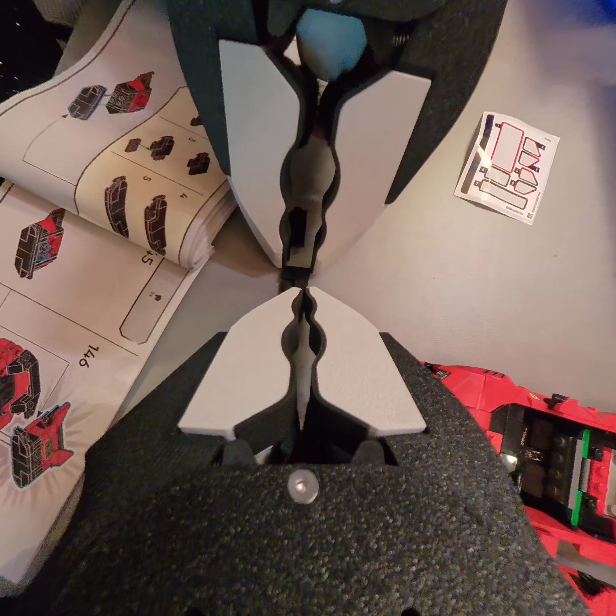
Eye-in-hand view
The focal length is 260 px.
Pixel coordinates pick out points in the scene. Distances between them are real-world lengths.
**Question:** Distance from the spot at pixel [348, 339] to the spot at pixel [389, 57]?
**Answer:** approx 9.1 cm

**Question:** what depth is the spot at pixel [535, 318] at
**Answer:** Somewhere near 15.6 cm.

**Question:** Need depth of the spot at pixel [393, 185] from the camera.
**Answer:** Close to 10.4 cm.

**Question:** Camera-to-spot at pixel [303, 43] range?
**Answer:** 9.0 cm, roughly.

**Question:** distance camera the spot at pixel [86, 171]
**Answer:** It's roughly 13.2 cm from the lens.

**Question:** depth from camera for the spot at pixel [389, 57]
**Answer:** The depth is 8.1 cm.

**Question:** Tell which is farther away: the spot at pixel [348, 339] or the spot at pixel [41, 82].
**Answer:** I think the spot at pixel [41, 82].

